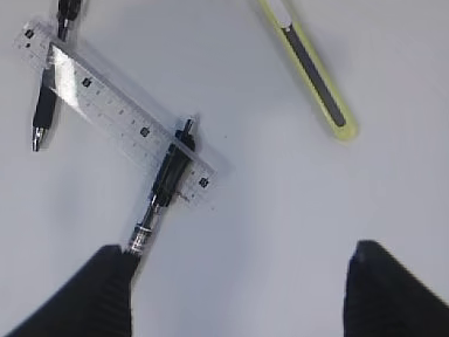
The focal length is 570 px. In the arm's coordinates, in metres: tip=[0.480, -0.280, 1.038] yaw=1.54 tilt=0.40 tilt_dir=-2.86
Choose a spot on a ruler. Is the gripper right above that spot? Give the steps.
Ruler: at (119, 117)
Going straight down, the gripper lands at: (273, 160)
Gap right in the image ≈ -0.098 m
Gap up in the image ≈ 0.027 m
Image right, in the arm's axes = (cos(yaw), sin(yaw)) = (cos(1.54), sin(1.54)) = (0.031, 1.000)
Image up, in the arm's axes = (-sin(yaw), cos(yaw)) = (-1.000, 0.031)
Move = gap right × image right + gap up × image up = -0.098 × (0.031, 1.000) + 0.027 × (-1.000, 0.031) = (-0.030, -0.097) m
Goal = tip + move = (0.480, -0.280) + (-0.030, -0.097) = (0.450, -0.377) m
Length of the move = √((-0.030)² + (-0.097)²) = 0.102 m
Lined up (within 0.02 m)? 0.102 ≥ 0.02, so no
